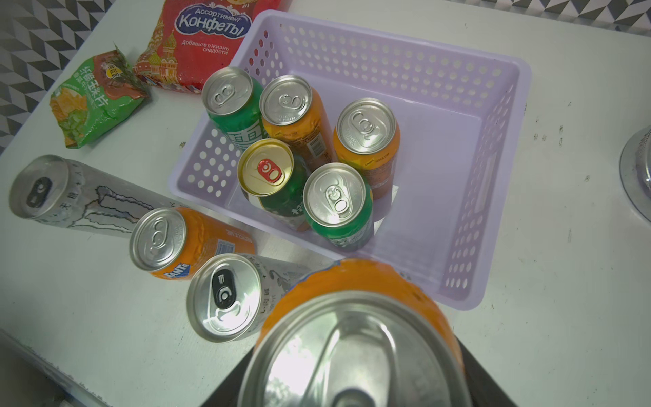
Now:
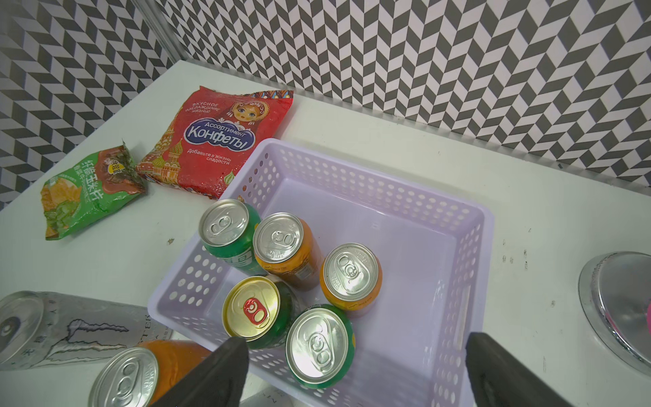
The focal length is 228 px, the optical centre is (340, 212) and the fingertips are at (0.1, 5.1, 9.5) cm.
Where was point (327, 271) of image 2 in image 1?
[340, 130]
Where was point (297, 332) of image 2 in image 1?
[314, 186]
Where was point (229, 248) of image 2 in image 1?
[236, 118]
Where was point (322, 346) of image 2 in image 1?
[339, 196]
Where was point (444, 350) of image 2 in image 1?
[463, 222]
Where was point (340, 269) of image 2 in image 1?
[354, 126]
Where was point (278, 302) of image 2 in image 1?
[292, 162]
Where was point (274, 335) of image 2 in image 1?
[290, 195]
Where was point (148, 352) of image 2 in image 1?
[175, 213]
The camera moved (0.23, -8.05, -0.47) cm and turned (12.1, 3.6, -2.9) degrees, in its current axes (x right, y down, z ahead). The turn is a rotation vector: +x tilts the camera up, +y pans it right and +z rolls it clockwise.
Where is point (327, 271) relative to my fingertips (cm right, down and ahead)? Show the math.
Match in image 1: (340, 130)
Lens distortion: small, but non-square pixels can throw off triangulation
Depth by eye ≈ 22.8 cm
Right of the camera ≈ -1.4 cm
Down from the camera ≈ 5.5 cm
Offset = (right, down, depth) - fingertips = (-1.4, 5.5, 22.8) - (0.1, 5.1, 9.5) = (-1.5, 0.4, 13.3) cm
Between the fingers? no
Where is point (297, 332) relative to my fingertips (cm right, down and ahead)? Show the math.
Match in image 1: (314, 186)
Lens distortion: small, but non-square pixels can throw off triangulation
Depth by eye ≈ 20.3 cm
Right of the camera ≈ -3.9 cm
Down from the camera ≈ 10.1 cm
Offset = (right, down, depth) - fingertips = (-3.9, 10.1, 20.3) - (0.1, 5.1, 9.5) = (-4.0, 5.0, 10.8) cm
Between the fingers? no
